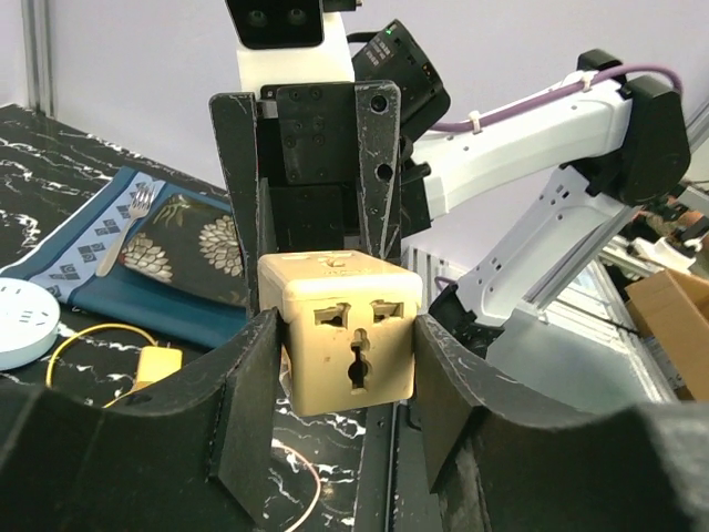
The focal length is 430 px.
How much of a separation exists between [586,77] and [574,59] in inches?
14.01

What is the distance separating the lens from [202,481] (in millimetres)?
64

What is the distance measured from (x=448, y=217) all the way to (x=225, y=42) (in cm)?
49.1

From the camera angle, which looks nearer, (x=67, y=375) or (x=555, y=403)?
(x=555, y=403)

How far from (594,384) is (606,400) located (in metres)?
0.034

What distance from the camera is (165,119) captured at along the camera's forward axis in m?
0.773

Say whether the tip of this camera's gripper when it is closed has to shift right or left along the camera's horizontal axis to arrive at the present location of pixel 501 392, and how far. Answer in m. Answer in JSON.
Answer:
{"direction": "right", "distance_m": 0.030}

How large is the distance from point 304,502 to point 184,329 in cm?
23.8

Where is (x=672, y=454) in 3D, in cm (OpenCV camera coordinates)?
(2.6, 1.5, 3.5)

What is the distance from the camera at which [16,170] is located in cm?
61.9

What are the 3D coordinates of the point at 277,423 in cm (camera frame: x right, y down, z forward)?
(-8.8, 17.3, 48.4)

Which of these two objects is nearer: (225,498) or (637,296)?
(225,498)

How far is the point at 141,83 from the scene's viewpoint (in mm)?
741

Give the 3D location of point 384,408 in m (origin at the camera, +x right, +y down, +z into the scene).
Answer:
(0.038, 0.183, 0.570)

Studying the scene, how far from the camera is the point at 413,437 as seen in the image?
0.541 m

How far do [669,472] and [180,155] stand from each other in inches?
34.74

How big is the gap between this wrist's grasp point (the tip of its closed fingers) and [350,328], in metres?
0.014

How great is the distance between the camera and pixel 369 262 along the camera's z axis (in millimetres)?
160

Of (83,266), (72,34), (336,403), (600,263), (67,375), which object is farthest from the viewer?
(600,263)

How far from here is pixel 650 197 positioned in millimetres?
405

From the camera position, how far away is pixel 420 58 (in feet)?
0.916

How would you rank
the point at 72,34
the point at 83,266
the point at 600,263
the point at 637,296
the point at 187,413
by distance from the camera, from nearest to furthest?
the point at 187,413, the point at 83,266, the point at 72,34, the point at 637,296, the point at 600,263

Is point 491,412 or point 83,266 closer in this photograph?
point 491,412

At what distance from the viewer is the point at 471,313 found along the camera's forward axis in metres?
0.519

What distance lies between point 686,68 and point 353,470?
0.739 metres

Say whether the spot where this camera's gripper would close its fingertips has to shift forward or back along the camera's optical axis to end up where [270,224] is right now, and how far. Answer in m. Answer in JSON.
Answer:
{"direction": "forward", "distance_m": 0.091}

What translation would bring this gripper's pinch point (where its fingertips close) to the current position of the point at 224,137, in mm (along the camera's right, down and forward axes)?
(-65, -87, 71)
